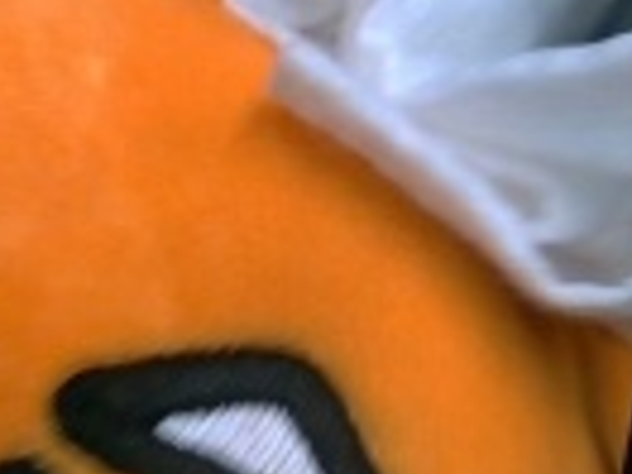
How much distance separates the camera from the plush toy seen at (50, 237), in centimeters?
9.6 centimeters

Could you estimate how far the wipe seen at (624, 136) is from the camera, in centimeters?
10.0 centimeters

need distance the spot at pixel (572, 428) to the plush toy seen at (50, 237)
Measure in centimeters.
4.9 centimeters

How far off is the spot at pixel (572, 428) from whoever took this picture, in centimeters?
9.4 centimeters

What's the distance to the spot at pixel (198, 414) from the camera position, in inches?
3.4 inches

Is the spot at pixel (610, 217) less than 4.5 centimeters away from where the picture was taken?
no

